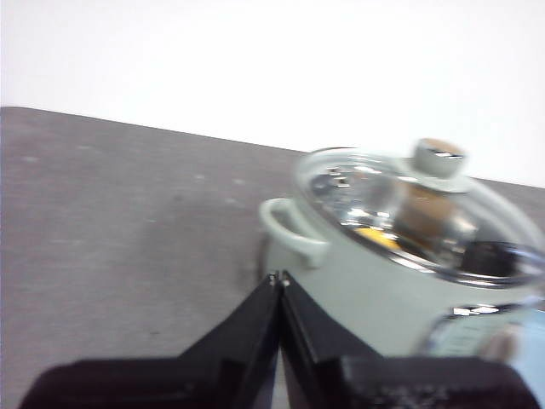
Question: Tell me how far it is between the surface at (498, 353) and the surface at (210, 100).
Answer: 0.668 metres.

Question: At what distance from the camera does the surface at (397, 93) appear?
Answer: 0.844 metres.

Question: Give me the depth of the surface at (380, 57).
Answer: 0.797 metres.

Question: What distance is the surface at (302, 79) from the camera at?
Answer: 0.800 metres.

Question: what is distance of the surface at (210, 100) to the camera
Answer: 0.788 metres.

